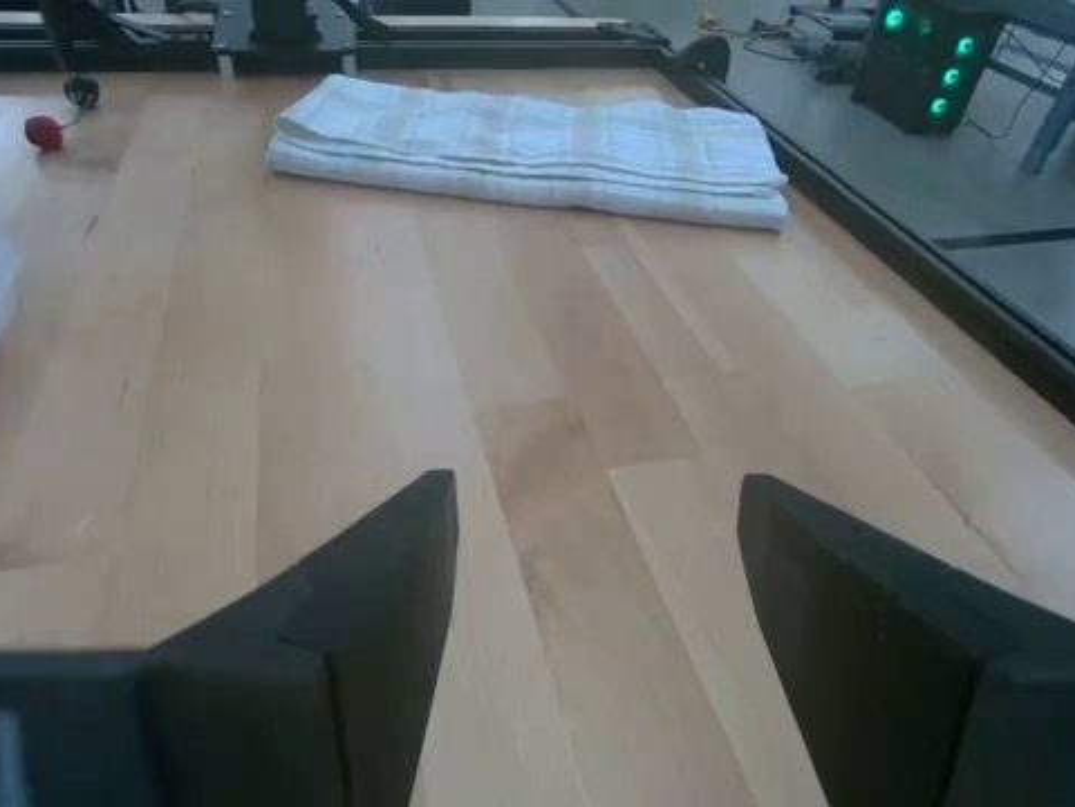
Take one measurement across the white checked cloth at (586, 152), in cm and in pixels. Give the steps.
Real size ≈ 35.3 cm
Opposite edges: (275, 120), (781, 172)
Size in the image = √((781 − 275)² + (172 − 120)²) = 509 px
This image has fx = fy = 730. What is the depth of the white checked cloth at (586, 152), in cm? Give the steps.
Distance = focal length × real size ÷ size in the image = 730 × 35.3 ÷ 509 = 50.6 cm
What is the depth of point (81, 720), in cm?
3.5
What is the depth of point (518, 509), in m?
0.286
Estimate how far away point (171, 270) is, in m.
0.396
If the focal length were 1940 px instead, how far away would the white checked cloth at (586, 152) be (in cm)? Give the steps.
Distance = focal length × real size ÷ size in the image = 1940 × 35.3 ÷ 509 = 134.5 cm
